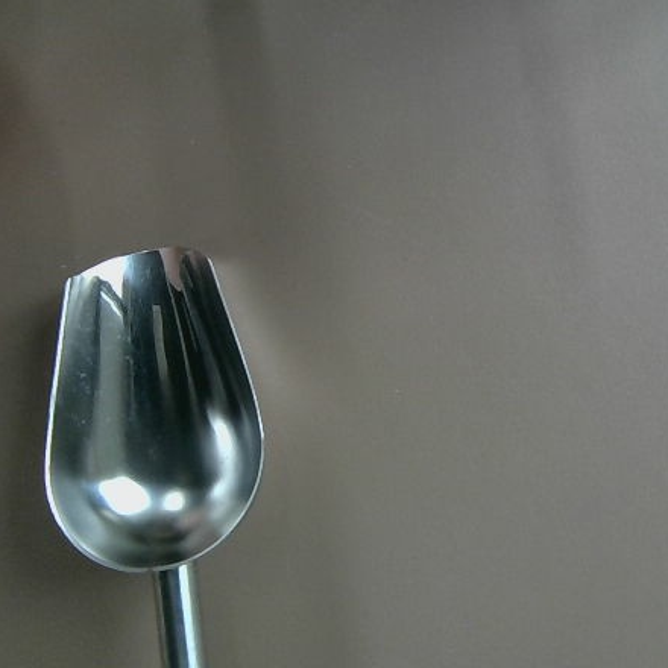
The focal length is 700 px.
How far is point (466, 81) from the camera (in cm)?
36.0
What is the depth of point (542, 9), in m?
0.361
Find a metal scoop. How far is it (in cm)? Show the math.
Pixel: (154, 459)
Edge pixels: (47, 446), (259, 465)
Size in the image = sqrt((259 - 47)^2 + (465 - 446)^2) = 213 px
Physical size ≈ 9.7 cm
Distance from the camera = focal length * physical size / size in the image = 700 * 9.7 / 213 = 31.9 cm
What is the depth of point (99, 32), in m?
0.361
